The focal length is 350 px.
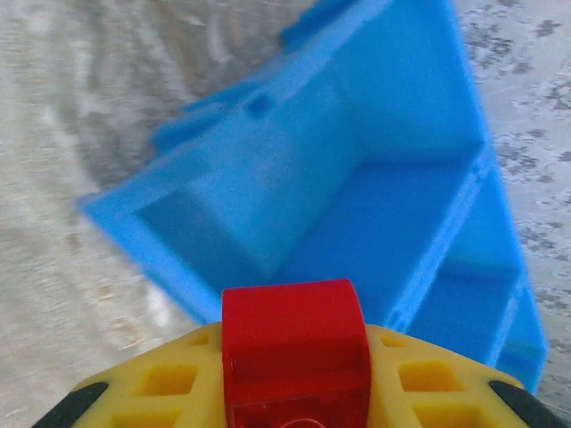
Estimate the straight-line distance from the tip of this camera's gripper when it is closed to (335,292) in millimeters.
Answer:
29

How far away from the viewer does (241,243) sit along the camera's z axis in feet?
0.849

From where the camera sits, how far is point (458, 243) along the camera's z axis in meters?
0.364

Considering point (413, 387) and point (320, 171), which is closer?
point (413, 387)

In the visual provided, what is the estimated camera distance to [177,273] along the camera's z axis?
0.563 ft

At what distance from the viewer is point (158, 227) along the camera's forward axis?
0.220 meters

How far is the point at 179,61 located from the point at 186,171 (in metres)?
0.137

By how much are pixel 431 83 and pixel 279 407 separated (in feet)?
0.842

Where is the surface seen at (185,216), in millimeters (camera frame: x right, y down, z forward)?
(-69, 1, 230)

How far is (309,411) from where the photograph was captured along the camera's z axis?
67 mm

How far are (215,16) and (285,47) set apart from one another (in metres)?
0.059

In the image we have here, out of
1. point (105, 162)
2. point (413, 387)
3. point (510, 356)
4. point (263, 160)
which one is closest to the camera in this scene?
point (413, 387)

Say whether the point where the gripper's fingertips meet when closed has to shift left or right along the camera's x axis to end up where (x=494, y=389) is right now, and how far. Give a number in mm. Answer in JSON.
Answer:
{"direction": "right", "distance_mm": 32}

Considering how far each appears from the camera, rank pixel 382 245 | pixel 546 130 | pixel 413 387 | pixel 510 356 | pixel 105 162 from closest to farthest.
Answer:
pixel 413 387 < pixel 105 162 < pixel 382 245 < pixel 546 130 < pixel 510 356

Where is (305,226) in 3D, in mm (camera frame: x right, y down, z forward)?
(13, 10, 297)

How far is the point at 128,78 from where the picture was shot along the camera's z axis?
20.7 centimetres

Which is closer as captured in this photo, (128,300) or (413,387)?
(413,387)

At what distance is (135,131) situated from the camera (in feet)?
0.692

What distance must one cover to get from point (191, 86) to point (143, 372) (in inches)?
8.09

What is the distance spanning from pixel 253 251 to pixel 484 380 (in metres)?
0.215

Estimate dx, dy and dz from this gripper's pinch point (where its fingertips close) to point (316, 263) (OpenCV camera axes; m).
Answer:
(0.018, 0.001, 0.169)

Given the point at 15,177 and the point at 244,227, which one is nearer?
the point at 15,177

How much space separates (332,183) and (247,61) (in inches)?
4.87

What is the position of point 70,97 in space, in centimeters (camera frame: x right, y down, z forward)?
(-11.9, -6.4, 18.8)

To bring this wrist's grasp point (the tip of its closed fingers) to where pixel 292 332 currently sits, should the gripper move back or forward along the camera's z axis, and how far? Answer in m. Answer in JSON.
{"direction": "back", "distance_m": 0.027}

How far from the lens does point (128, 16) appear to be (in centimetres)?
20.4

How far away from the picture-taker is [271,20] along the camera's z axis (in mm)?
269
